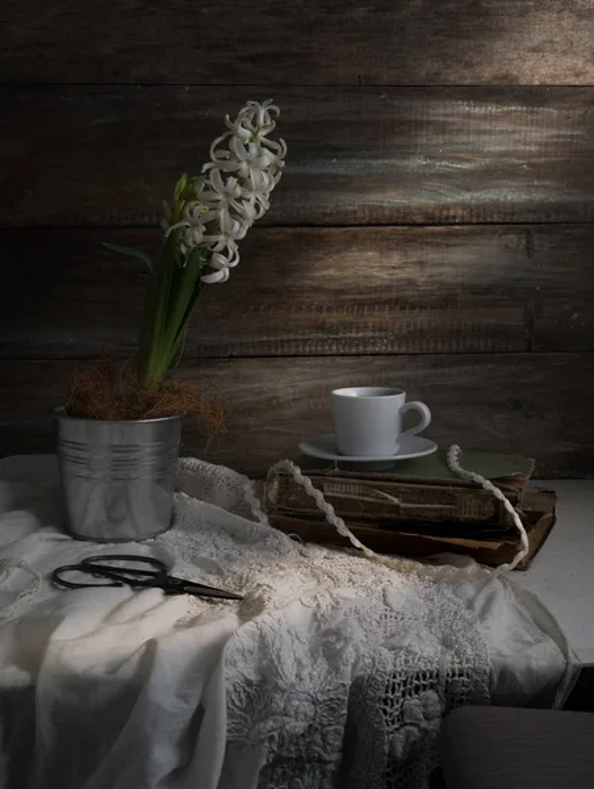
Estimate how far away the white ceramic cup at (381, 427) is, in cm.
112.6
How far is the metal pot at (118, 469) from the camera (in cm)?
107.4
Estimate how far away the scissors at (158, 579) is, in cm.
95.9
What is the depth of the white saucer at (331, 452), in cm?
116.3
